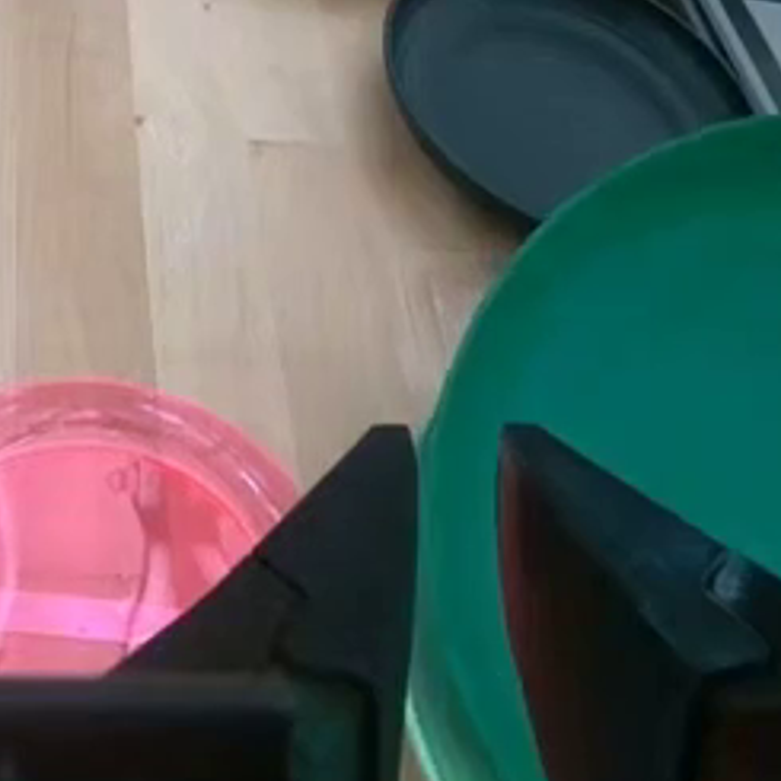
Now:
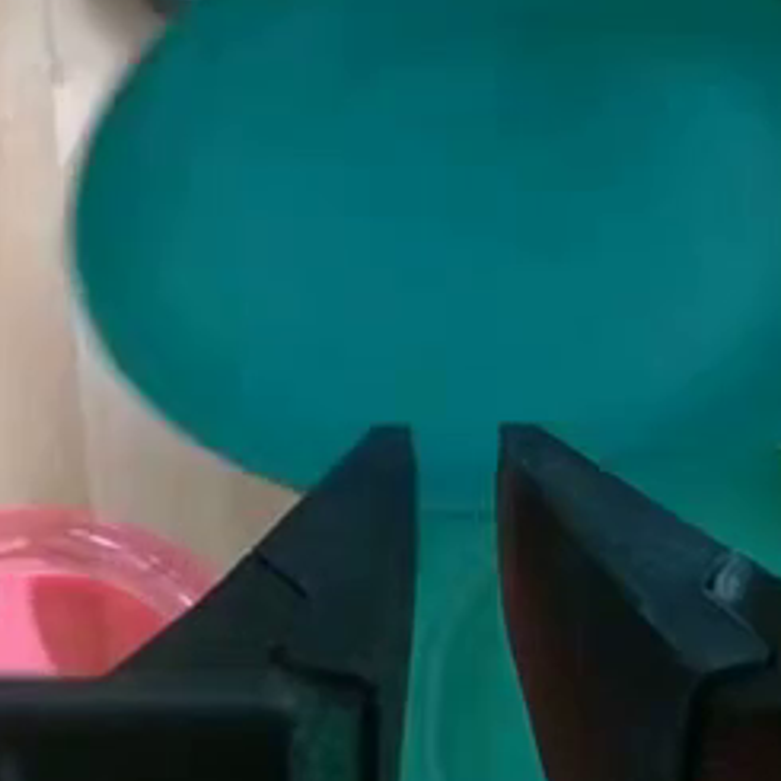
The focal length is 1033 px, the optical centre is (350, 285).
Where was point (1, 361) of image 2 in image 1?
[72, 243]
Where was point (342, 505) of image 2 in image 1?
on the gripper
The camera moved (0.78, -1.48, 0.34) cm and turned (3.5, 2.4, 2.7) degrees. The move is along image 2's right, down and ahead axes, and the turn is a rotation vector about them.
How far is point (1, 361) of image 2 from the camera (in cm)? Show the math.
Match in image 1: (72, 243)
Lens distortion: small
With the camera's turn undone = (72, 243) rotated by (-3.5, -2.4, -2.7) degrees = (25, 320)
Disparity in y = 320 - 361 = -41 px
Pixels from centre = 320 - 285 = 35 px
Depth = (focal length * move down - pixels from centre * move ahead) / disparity = (1033 * (-1.48) - 35 * 0.34) / (-41) = (-1528.84 - 11.9) / (-41) = -1540.74 / (-41) = 37.6 cm
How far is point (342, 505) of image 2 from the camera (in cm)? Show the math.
Match in image 1: it moves with the camera, so can't triangulate
Depth by eye ≈ 8.4 cm
